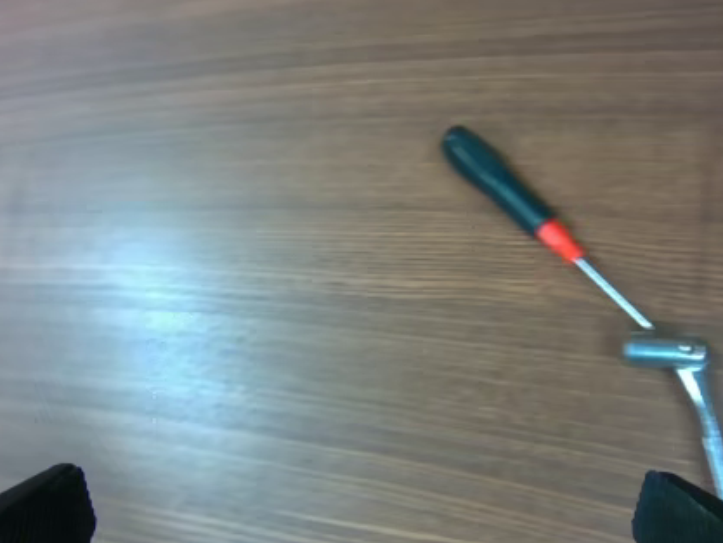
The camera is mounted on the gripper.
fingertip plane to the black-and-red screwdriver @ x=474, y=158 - 22.9 centimetres.
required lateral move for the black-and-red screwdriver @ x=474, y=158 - Right.
